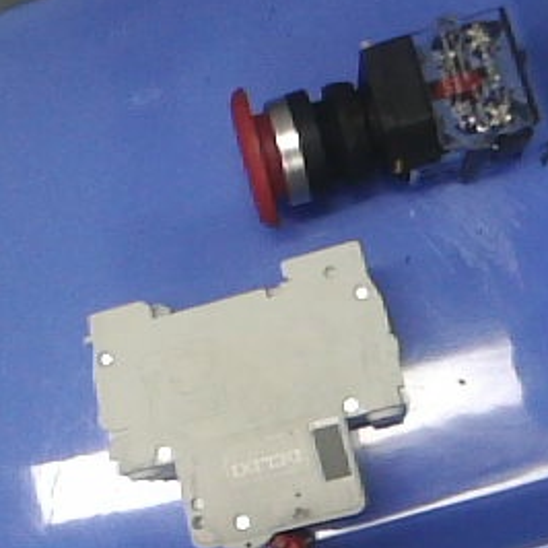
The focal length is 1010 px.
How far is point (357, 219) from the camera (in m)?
0.290
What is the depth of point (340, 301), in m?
0.251
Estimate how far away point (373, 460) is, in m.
0.280
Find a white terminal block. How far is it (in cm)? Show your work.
Location: (237, 396)
Opposite edges: (110, 450), (400, 368)
Span in the image = sqrt((400 - 110)^2 + (450 - 368)^2) = 301 px
Actual span ≈ 7.6 cm
Distance from the camera = focal length * actual span / span in the image = 1010 * 7.6 / 301 = 25.5 cm
